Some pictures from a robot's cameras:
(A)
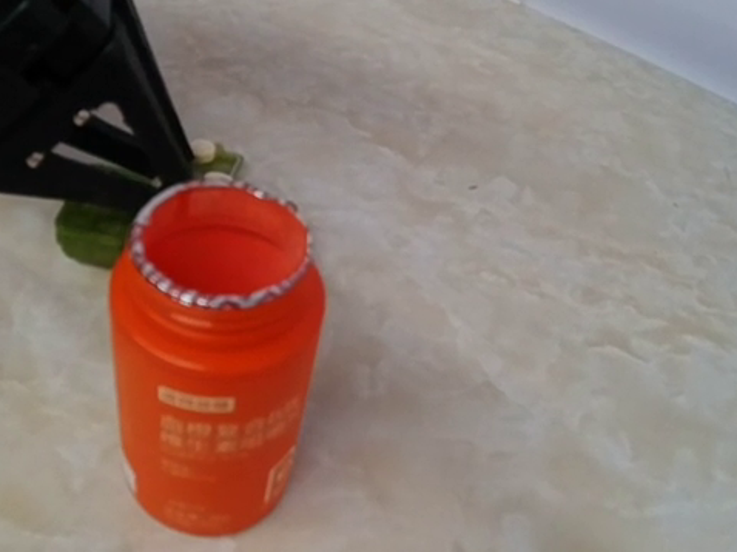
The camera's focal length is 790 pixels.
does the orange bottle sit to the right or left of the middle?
left

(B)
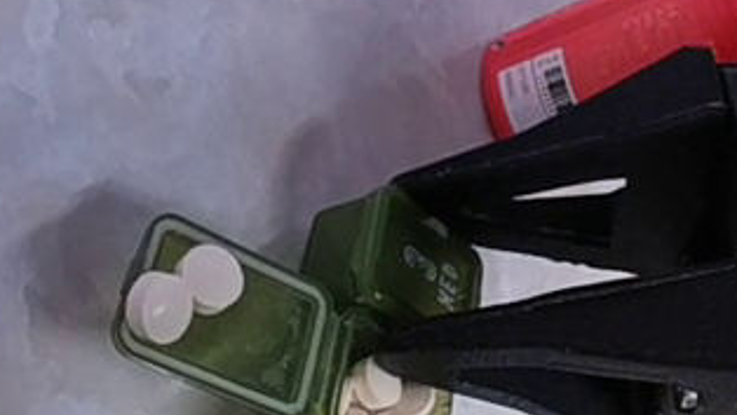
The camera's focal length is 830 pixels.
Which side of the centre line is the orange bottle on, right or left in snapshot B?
right

